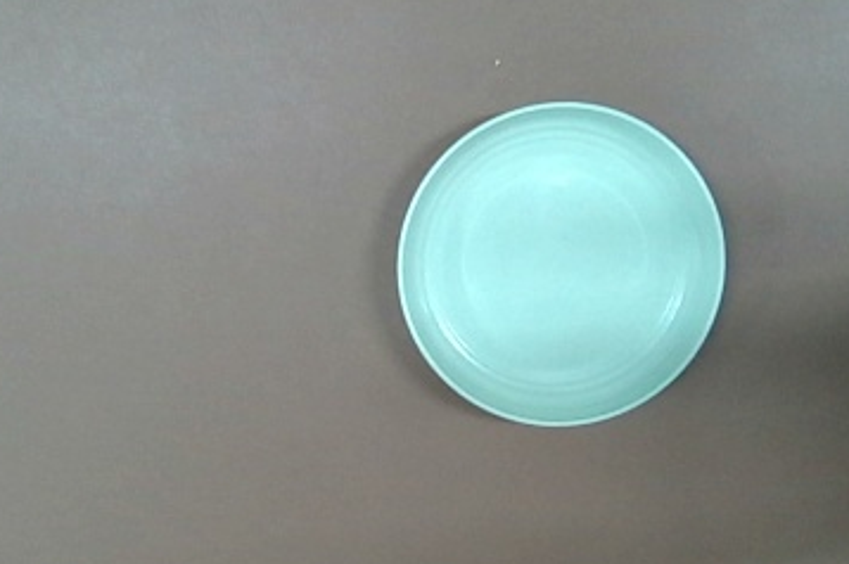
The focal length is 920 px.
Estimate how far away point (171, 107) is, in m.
0.534
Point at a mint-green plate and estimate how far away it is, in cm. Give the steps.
Location: (563, 233)
Opposite edges: (399, 264), (724, 264)
Size in pixels = 724 − 399 = 325 px
True size ≈ 18.4 cm
Depth = focal length × true size ÷ size in pixels = 920 × 18.4 ÷ 325 = 52.1 cm
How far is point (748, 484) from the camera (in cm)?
55.2
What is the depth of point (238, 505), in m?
0.567
